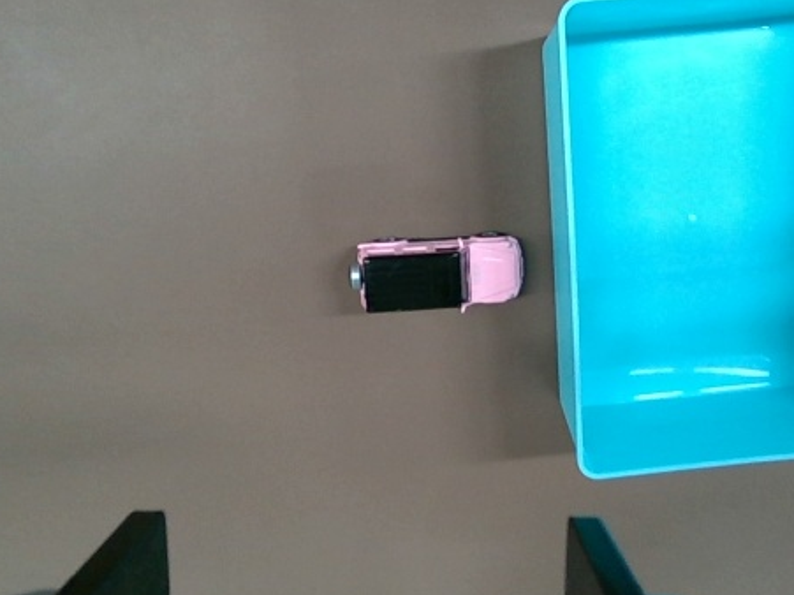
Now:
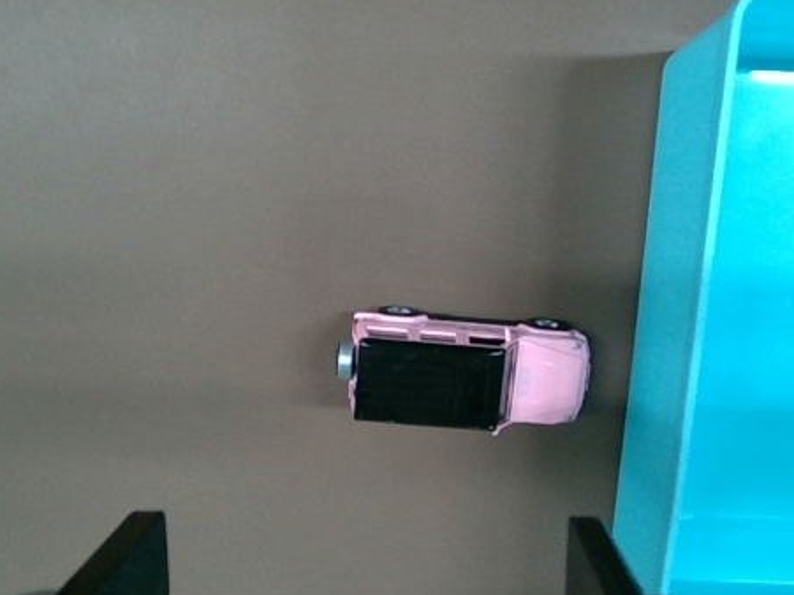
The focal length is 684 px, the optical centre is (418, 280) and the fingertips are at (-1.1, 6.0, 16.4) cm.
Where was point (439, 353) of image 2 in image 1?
[416, 260]
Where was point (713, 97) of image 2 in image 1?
[558, 76]
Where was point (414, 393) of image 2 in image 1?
[404, 289]
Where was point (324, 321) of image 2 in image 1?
[338, 254]
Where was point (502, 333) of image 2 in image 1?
[457, 243]
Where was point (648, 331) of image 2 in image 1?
[556, 232]
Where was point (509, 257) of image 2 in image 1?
[459, 192]
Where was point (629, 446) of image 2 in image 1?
[559, 312]
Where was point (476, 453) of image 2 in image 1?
[454, 330]
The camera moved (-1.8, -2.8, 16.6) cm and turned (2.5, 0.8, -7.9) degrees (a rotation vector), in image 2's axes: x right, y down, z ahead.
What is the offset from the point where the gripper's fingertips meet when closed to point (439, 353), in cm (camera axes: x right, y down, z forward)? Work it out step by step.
Match in image 1: (416, 260)
Lens distortion: small
With the camera's turn undone = (416, 260) rotated by (-2.5, -0.8, 7.9) degrees = (407, 289)
Shift in y = 289 - 353 = -64 px
Pixels from centre = 289 - 280 = 9 px
Depth = (focal length * move down - pixels from centre * move ahead) / shift = (684 * (-2.8) - 9 * 16.6) / (-64) = (-1915.2 - 149.4) / (-64) = -2064.6 / (-64) = 32.3 cm
Right of the camera = (x - centre x) * depth / focal length = (439 - 418) * 32.3 / 684 = 1.0 cm
Down from the camera = (y - centre y) * depth / focal length = (353 - 280) * 32.3 / 684 = 3.4 cm
From the fingertips = (right, down, depth) - fingertips = (1.0, 3.4, 32.3) - (-1.1, 6.0, 16.4) = (2.1, -2.6, 15.9) cm
Between the fingers? no
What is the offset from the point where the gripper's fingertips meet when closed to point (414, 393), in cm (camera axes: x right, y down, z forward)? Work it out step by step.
Match in image 1: (404, 289)
Lens distortion: small
With the camera's turn undone = (404, 289) rotated by (-2.5, -0.8, 7.9) degrees = (391, 316)
Shift in y = 316 - 393 = -77 px
Pixels from centre = 316 - 280 = 36 px
Depth = (focal length * move down - pixels from centre * move ahead) / shift = (684 * (-2.8) - 36 * 16.6) / (-77) = (-1915.2 - 597.6) / (-77) = -2512.8 / (-77) = 32.6 cm
Right of the camera = (x - centre x) * depth / focal length = (414 - 418) * 32.6 / 684 = -0.2 cm
Down from the camera = (y - centre y) * depth / focal length = (393 - 280) * 32.6 / 684 = 5.4 cm
From the fingertips = (right, down, depth) - fingertips = (-0.2, 5.4, 32.6) - (-1.1, 6.0, 16.4) = (0.9, -0.6, 16.2) cm
Between the fingers? no
